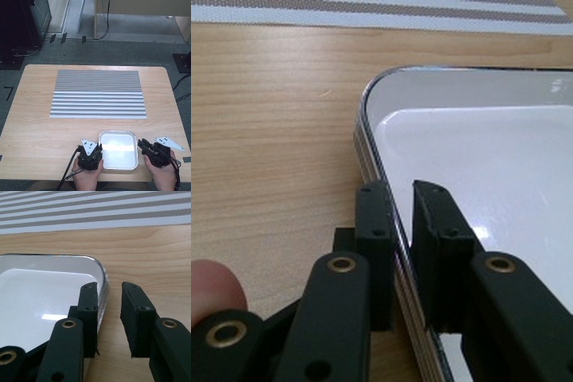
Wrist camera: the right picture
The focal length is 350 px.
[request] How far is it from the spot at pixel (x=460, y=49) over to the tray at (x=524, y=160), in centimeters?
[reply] I get 9.1cm.
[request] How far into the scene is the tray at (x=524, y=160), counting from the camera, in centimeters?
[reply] That's 17.0cm.
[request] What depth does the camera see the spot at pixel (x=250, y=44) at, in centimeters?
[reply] I'd estimate 17.4cm.
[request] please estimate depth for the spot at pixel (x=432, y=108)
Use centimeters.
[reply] About 17.0cm.
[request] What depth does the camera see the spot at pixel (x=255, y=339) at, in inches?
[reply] The spot at pixel (x=255, y=339) sits about 2.1in away.
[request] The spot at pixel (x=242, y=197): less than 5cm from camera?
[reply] nope
